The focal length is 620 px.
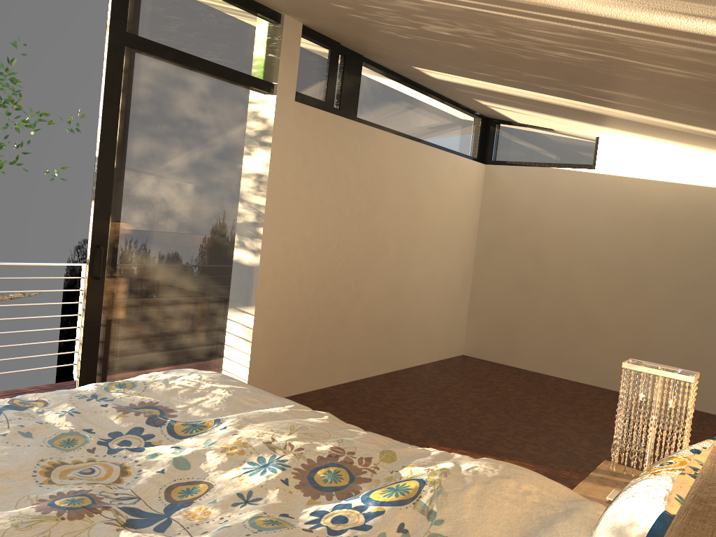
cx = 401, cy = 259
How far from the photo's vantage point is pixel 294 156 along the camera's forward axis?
159 inches

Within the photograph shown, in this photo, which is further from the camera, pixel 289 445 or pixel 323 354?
pixel 323 354

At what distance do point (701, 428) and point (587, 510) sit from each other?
3.70 metres

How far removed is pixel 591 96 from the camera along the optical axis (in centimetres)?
394

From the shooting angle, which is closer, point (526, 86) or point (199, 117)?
point (199, 117)

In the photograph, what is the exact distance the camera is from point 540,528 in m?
1.40

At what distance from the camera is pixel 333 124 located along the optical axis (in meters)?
4.31

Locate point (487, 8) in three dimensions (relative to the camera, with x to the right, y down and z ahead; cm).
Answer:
(37, -107, 264)

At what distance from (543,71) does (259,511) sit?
3011mm

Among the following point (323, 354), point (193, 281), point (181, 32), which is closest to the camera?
point (181, 32)

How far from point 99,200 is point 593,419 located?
359cm

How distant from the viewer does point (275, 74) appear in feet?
12.6

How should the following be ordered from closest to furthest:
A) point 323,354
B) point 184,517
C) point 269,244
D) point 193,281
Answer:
point 184,517
point 193,281
point 269,244
point 323,354

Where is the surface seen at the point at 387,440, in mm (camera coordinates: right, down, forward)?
(-46, 574, 1954)

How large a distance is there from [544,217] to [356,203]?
2.18 m

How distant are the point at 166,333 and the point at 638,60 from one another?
9.18ft

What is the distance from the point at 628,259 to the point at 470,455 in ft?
9.23

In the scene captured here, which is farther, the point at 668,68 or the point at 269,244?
the point at 269,244

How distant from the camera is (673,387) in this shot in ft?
7.10

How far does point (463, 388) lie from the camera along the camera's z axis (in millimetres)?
5042

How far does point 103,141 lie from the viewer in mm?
2985

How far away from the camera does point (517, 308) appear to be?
240 inches

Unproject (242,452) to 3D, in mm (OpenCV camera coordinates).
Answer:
(-425, 516, 1649)
